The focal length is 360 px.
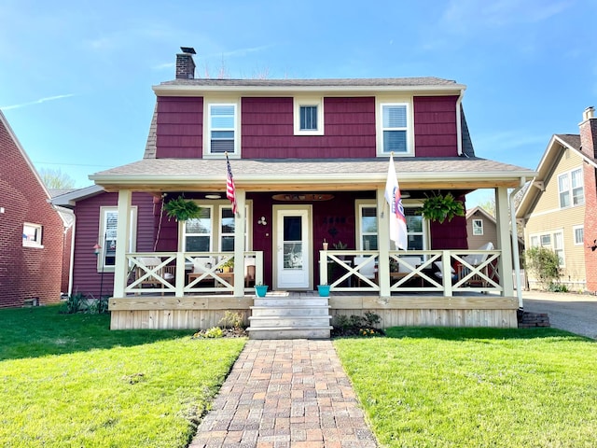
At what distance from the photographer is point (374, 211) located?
31.8 ft

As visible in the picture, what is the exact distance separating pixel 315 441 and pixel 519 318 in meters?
6.33

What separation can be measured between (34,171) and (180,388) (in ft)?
43.3

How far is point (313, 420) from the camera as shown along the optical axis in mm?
3238

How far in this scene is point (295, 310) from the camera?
689 cm

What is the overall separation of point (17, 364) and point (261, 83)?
27.4 feet

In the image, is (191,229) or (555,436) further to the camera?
(191,229)

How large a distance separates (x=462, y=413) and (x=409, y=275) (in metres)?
4.19

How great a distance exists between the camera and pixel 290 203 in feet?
31.5

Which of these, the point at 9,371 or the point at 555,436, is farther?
the point at 9,371

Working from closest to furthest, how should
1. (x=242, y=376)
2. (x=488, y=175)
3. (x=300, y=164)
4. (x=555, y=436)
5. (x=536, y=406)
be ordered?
(x=555, y=436), (x=536, y=406), (x=242, y=376), (x=488, y=175), (x=300, y=164)

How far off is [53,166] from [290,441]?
3361cm

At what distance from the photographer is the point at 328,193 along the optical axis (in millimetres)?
9297

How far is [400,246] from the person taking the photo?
5.65 m

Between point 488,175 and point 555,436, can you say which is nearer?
point 555,436

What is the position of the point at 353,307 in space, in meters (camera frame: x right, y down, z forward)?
(1.08, 1.66, 7.20)

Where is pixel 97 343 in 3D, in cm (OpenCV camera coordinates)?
(-335, 198, 604)

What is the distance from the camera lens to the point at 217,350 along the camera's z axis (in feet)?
18.0

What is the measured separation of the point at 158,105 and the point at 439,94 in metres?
7.62

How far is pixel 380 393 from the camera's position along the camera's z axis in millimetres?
3727

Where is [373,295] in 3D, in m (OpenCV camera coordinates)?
(1.64, 1.56, 7.92)

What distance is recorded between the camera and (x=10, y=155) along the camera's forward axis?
40.4 ft

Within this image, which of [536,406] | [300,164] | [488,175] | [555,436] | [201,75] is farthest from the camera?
[201,75]
